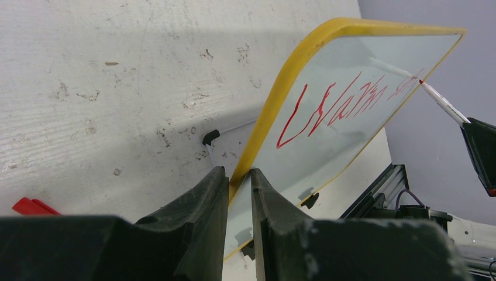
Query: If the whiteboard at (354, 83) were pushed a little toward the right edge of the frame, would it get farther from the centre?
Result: yes
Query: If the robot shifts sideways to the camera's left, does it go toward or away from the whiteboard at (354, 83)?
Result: away from
